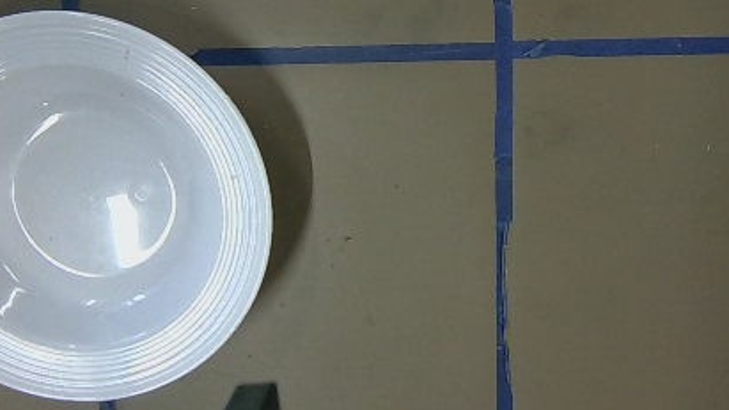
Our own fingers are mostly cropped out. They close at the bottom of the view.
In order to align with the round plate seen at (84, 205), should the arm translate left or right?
left
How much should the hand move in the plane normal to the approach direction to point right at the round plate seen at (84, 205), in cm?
23.6 cm left; 4.0 cm down
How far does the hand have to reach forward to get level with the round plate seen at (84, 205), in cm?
32.0 cm
